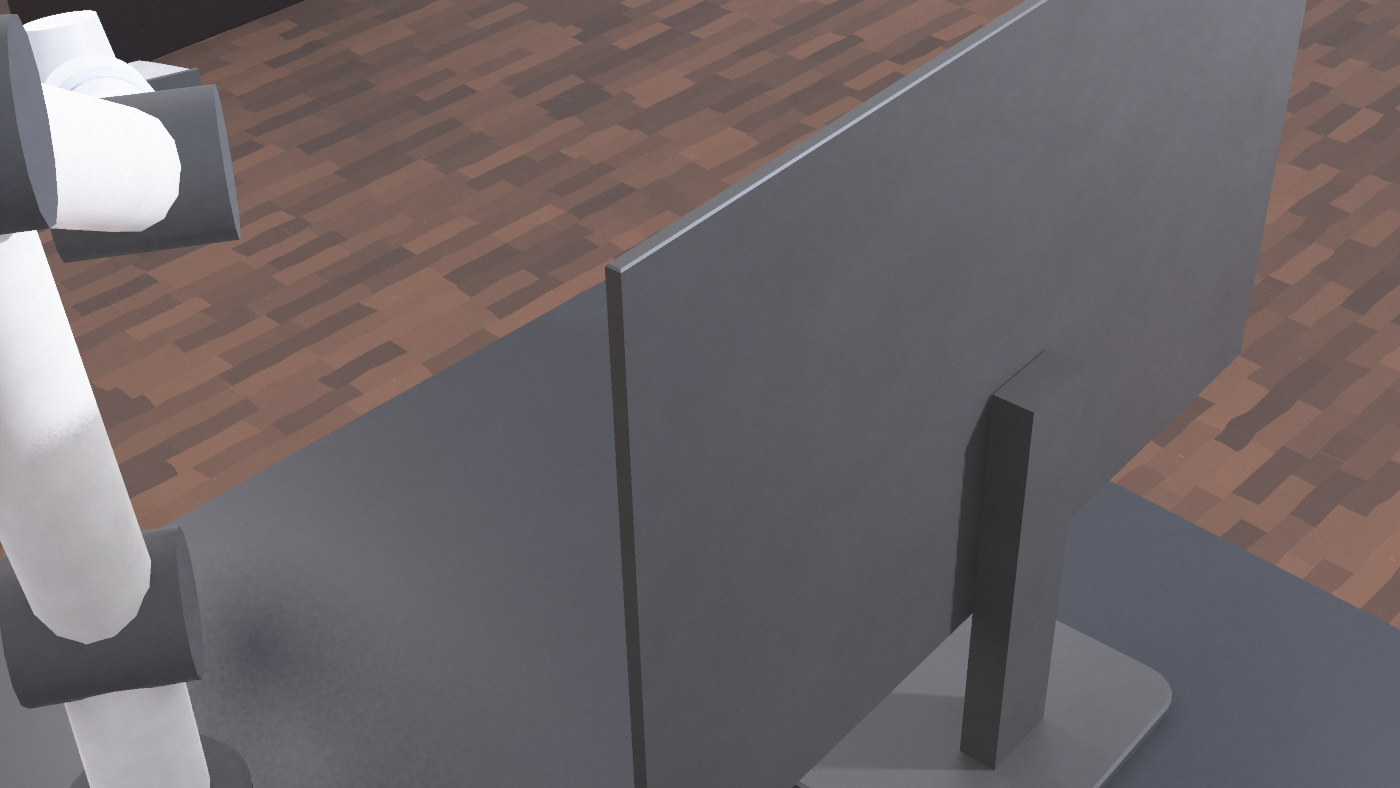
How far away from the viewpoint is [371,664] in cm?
123.0

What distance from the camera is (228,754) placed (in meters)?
1.122

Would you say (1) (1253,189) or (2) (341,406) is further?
(2) (341,406)

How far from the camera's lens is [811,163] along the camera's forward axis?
76.5 centimetres

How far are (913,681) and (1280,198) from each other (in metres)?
1.877

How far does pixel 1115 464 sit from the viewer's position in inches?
46.21

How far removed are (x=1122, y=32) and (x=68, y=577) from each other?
0.587 meters

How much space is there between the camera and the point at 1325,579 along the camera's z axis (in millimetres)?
2172

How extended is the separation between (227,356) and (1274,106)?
173.4cm

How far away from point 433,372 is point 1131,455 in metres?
1.482

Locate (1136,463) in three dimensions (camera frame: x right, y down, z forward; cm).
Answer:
(54.3, 8.6, 234.8)

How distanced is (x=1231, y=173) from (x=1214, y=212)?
2.5cm

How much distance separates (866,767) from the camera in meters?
1.138

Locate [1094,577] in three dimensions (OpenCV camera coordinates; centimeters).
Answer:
(26.8, 12.5, 128.4)

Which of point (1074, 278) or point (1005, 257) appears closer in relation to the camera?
point (1005, 257)

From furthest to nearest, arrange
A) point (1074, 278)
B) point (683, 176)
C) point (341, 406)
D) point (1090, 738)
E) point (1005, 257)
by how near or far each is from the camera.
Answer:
point (683, 176), point (341, 406), point (1090, 738), point (1074, 278), point (1005, 257)

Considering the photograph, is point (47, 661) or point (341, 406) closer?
point (47, 661)

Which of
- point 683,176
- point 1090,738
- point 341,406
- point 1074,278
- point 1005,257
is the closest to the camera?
point 1005,257

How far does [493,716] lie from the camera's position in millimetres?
1191

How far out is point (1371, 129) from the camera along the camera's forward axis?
301.7 centimetres

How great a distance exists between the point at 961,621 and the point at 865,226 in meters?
0.336

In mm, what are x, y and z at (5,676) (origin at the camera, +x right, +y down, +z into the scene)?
(-451, 184, 1227)

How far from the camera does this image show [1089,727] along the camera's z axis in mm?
1161
